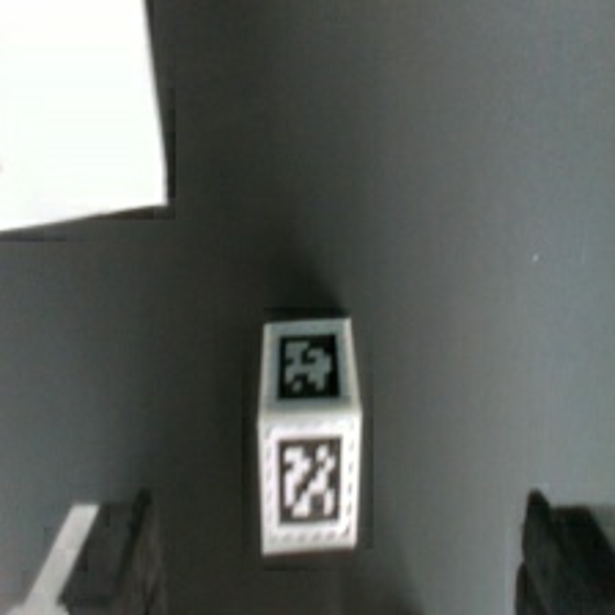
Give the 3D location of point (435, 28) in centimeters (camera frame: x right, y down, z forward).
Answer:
(3.6, -4.6, 12.9)

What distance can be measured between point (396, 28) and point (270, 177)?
0.046m

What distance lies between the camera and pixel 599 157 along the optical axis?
5.64 inches

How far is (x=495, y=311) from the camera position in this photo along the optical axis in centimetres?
15.7

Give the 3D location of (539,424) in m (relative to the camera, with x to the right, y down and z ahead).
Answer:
(0.091, 0.027, 0.174)

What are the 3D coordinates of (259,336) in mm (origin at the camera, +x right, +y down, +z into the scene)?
(-19, 7, 155)

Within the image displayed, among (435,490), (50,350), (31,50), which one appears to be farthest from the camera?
(435,490)

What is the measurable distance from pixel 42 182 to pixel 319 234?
0.282ft

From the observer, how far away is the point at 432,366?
0.533 feet

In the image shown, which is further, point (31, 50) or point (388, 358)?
point (388, 358)

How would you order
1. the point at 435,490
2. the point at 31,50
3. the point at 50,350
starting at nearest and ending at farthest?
the point at 31,50, the point at 50,350, the point at 435,490

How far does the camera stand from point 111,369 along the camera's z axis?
155 mm

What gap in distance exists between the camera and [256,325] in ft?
0.502

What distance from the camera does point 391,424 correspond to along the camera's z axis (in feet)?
0.555

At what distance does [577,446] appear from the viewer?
0.586 ft

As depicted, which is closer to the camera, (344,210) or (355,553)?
(344,210)

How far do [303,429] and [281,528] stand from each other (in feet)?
0.076

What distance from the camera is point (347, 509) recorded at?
0.139m

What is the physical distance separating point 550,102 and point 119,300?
0.475ft

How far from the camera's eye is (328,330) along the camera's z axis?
0.150 metres

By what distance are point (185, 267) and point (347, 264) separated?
55 mm

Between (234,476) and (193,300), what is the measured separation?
0.154 ft

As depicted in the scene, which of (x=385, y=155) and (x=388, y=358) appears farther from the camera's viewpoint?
(x=388, y=358)
